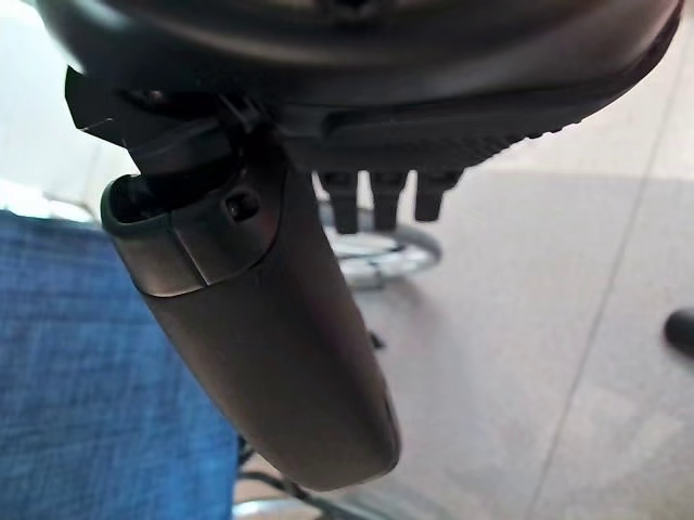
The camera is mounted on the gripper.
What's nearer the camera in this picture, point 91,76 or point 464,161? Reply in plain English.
Between point 91,76 and point 464,161, the one that comes first in depth is point 91,76.
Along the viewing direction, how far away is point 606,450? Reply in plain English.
The image puts point 606,450 at a depth of 509 millimeters.
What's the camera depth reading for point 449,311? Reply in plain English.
In camera coordinates, point 449,311 has a depth of 626 millimeters.
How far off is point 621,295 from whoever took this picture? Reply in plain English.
The distance from the camera to point 621,295 is 521 millimeters.
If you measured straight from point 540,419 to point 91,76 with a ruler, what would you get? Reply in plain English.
distance from point 540,419 to point 91,76 is roughly 681 millimeters
